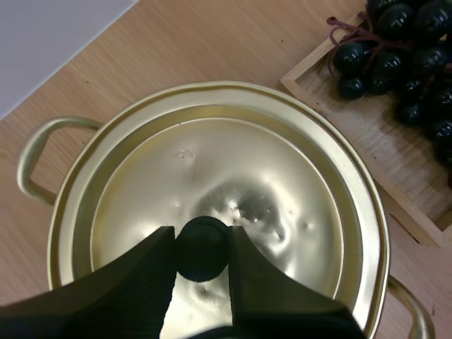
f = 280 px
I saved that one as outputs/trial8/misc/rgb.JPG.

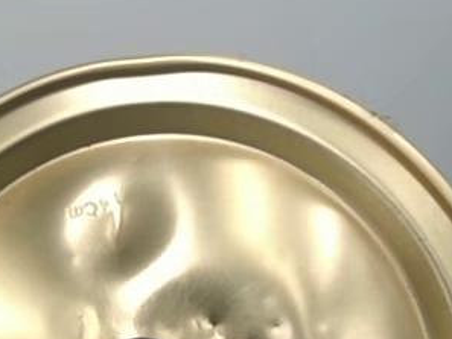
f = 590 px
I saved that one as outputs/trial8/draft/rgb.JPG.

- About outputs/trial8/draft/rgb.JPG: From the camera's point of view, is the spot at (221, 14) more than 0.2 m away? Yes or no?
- Yes.
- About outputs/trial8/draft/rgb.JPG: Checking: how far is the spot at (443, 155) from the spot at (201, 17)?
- ~0.192 m.
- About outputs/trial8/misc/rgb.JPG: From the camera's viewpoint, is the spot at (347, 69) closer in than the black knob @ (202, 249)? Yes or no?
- No.
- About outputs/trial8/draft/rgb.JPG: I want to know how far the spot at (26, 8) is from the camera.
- ~0.390 m.
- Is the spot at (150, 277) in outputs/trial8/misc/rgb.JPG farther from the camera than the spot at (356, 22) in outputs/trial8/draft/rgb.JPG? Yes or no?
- No.
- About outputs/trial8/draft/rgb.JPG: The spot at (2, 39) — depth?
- ~0.389 m.
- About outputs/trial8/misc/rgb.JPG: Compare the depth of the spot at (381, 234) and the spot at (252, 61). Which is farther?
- The spot at (252, 61).
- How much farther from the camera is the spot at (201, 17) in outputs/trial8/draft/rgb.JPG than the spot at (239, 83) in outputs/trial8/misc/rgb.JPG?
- 0.257 m.
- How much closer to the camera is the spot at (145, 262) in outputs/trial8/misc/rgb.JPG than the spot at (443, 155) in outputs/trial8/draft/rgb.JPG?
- 0.334 m.
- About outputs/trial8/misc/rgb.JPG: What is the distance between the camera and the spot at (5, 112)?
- ~0.237 m.
